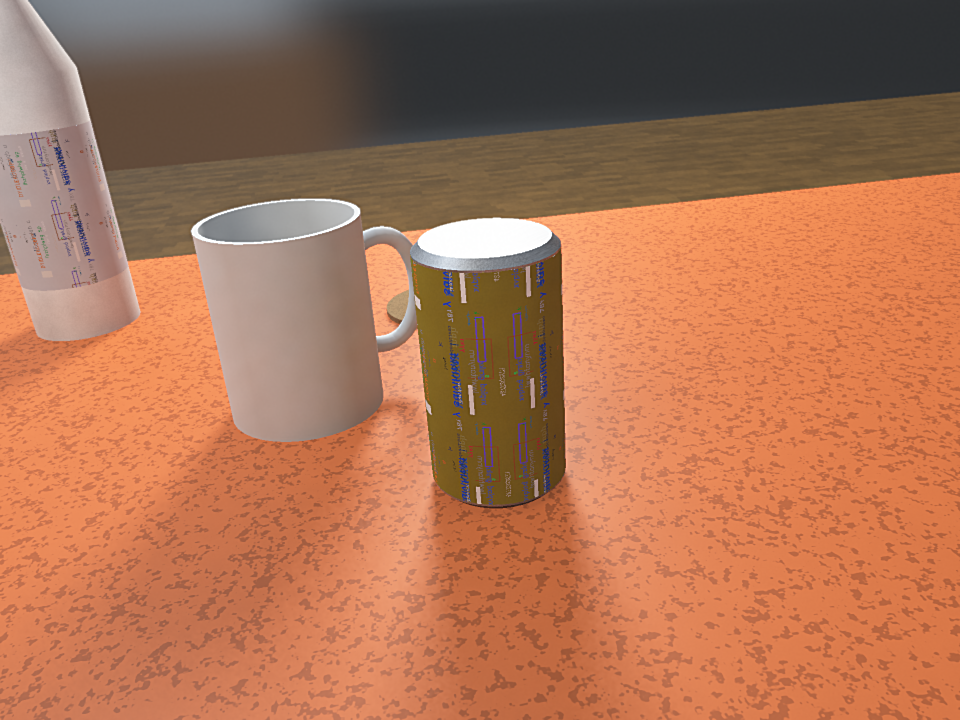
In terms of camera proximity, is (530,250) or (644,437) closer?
(530,250)

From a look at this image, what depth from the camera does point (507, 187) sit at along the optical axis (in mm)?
3736

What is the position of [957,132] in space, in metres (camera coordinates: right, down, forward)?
(2.529, -1.205, 4.232)

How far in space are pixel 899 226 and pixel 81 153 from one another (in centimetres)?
67.9

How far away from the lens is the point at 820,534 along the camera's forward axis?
341mm

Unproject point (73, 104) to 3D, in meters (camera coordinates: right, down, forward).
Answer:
(-0.281, -0.177, 0.553)

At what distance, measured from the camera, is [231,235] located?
0.460m

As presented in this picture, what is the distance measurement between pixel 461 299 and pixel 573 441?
13.1cm

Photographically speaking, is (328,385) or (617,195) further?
(617,195)

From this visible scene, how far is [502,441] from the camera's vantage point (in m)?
0.352

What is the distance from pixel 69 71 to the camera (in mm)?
549

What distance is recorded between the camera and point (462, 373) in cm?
34.1

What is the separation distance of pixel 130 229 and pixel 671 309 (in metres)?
3.369

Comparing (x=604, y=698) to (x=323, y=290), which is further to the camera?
(x=323, y=290)

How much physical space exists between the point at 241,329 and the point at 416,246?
12.5 centimetres

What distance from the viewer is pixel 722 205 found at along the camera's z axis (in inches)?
32.38

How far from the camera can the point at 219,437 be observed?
1.475 feet

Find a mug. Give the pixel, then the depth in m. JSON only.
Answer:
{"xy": [297, 315], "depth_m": 0.410}
